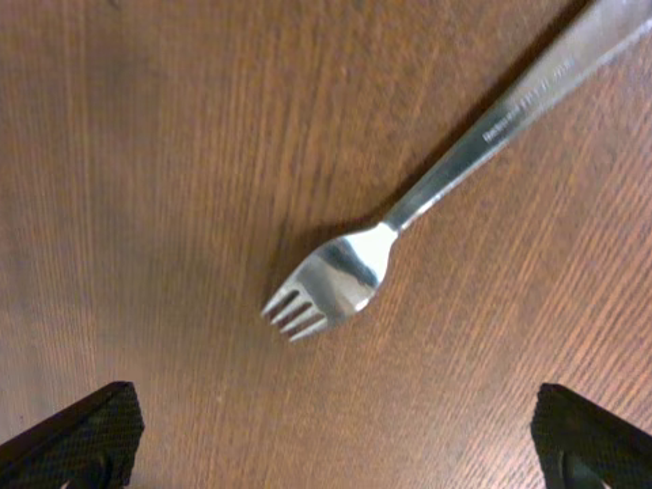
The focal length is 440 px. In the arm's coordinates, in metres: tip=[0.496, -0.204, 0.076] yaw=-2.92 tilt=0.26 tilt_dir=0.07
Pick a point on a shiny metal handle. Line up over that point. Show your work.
Shiny metal handle: at (614, 21)
Spot straight below the gripper: (382, 269)
Error right in the image ≈ 0.059 m
Error up in the image ≈ 0.079 m
Image right, in the arm's axes = (cos(yaw), sin(yaw)) = (cos(-2.92), sin(-2.92)) = (-0.976, -0.220)
Image up, in the arm's axes = (-sin(yaw), cos(yaw)) = (0.220, -0.976)
Move = error right × image right + error up × image up = 0.059 × (-0.976, -0.220) + 0.079 × (0.220, -0.976) = (-0.040, -0.090) m
Target = tip + move = (0.496, -0.204) + (-0.040, -0.090) = (0.456, -0.294) m
Distance to move = √((-0.040)² + (-0.090)²) = 0.098 m
Lined up to begin with (within 0.02 m)? 0.098 ≥ 0.02, so no
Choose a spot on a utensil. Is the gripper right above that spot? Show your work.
Utensil: at (330, 285)
Spot straight below the gripper: (382, 269)
Error right in the image ≈ -0.020 m
Error up in the image ≈ -0.010 m
Image right, in the arm's axes = (cos(yaw), sin(yaw)) = (cos(-2.92), sin(-2.92)) = (-0.976, -0.220)
Image up, in the arm's axes = (-sin(yaw), cos(yaw)) = (0.220, -0.976)
Move = error right × image right + error up × image up = -0.020 × (-0.976, -0.220) + (-0.010) × (0.220, -0.976) = (0.017, 0.014) m
Target = tip + move = (0.496, -0.204) + (0.017, 0.014) = (0.513, -0.190) m
Distance to move = √(0.017² + 0.014²) = 0.022 m
Lined up (within 0.02 m)? 0.022 ≥ 0.02, so no
